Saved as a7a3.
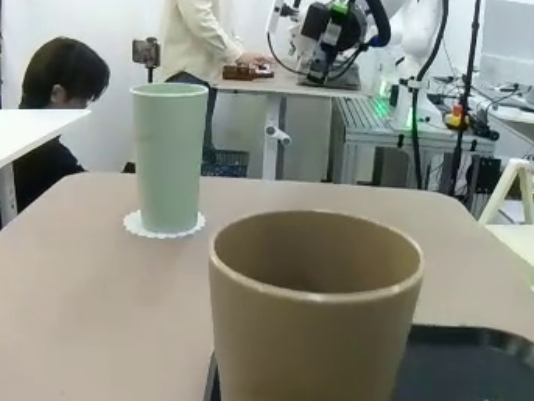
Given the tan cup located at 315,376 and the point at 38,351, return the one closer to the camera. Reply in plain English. Checking the tan cup located at 315,376 against the point at 38,351, the one with less depth is the tan cup located at 315,376.
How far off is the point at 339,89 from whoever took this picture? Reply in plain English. The point at 339,89 appears at a camera distance of 209.5 centimeters.
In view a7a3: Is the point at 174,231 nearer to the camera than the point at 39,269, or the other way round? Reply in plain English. The nearer to the camera, of the point at 39,269 and the point at 174,231, is the point at 39,269.
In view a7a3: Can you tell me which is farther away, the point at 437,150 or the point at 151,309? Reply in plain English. In terms of distance to the camera, between the point at 437,150 and the point at 151,309 the larger belongs to the point at 437,150.
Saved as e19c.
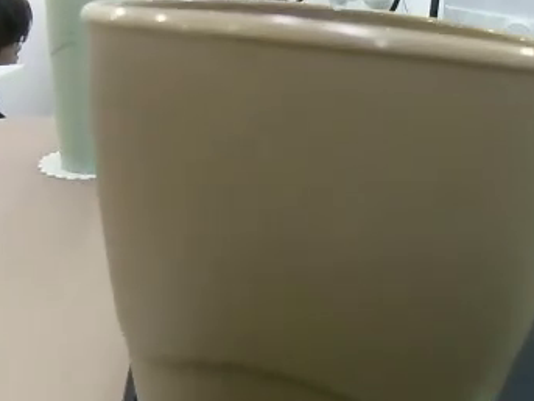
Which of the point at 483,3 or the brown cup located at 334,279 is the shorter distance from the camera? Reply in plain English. Comparing the point at 483,3 with the brown cup located at 334,279, the nearer to the camera is the brown cup located at 334,279.
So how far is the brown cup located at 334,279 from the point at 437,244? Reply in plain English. The estimated distance from the point at 437,244 to the brown cup located at 334,279 is 1.2 centimeters.
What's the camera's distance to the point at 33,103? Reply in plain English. The point at 33,103 has a depth from the camera of 239.7 centimeters.
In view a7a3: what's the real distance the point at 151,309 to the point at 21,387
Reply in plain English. In the real scene, the point at 151,309 and the point at 21,387 are separated by 14.1 centimeters, point to point.
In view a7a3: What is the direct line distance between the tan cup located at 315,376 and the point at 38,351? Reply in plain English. From the tan cup located at 315,376 to the point at 38,351 it is 28.6 centimeters.
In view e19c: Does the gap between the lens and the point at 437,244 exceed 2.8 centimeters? yep
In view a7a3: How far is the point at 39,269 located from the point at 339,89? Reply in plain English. Taking depth into account, the point at 39,269 and the point at 339,89 are 171.1 centimeters apart.
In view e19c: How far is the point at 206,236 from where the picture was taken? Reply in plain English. The scene depth at the point at 206,236 is 6.3 centimeters.
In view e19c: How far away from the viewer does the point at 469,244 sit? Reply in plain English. The picture puts the point at 469,244 at a depth of 6.0 centimeters.
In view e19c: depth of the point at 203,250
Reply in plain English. The distance between the lens and the point at 203,250 is 6.4 centimeters.
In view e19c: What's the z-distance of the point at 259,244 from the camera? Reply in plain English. The range from the camera to the point at 259,244 is 6.1 centimeters.
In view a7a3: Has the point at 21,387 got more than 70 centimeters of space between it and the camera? nope
